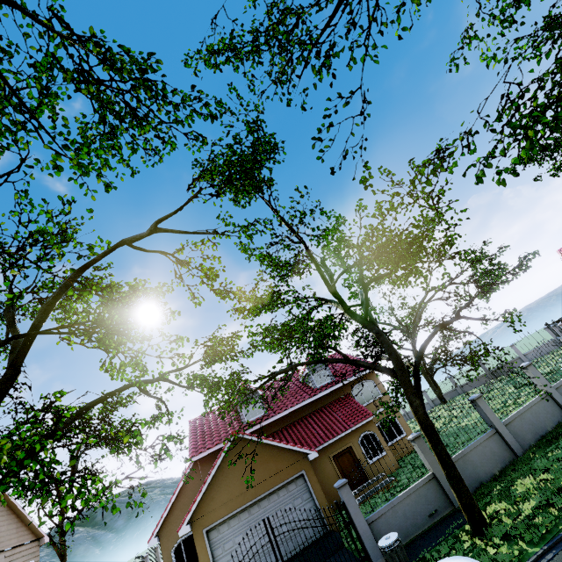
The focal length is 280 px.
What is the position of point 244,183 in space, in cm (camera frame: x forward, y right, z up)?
(1002, -130, 349)

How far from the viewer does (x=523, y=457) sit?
11.3 metres

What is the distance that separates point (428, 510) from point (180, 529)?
10241 millimetres

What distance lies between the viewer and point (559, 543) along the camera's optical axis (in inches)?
258

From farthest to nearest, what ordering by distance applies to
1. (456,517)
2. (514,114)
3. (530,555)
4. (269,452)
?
(269,452), (456,517), (530,555), (514,114)

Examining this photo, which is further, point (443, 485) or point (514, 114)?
point (443, 485)

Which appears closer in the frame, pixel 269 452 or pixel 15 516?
pixel 269 452

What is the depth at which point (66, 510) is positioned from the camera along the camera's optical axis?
563 centimetres

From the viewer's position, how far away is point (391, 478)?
1641 centimetres

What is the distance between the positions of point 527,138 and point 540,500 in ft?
33.4

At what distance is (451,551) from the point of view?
7.96 m

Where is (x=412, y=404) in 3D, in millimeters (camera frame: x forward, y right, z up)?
(9805, 4581, -4305)

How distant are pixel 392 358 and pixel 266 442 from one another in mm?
8172

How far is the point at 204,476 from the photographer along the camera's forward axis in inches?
726

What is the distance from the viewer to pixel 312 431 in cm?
1930

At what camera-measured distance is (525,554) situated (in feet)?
22.2

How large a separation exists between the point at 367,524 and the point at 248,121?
14.8 meters

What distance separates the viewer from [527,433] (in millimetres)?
12172

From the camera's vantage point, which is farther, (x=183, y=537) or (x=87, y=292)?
(x=183, y=537)

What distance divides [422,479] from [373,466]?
8.23 meters

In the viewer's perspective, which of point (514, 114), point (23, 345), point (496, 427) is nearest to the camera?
point (514, 114)

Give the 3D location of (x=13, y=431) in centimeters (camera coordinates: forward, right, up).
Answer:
(532, -507, -285)

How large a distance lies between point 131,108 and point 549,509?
15469 millimetres
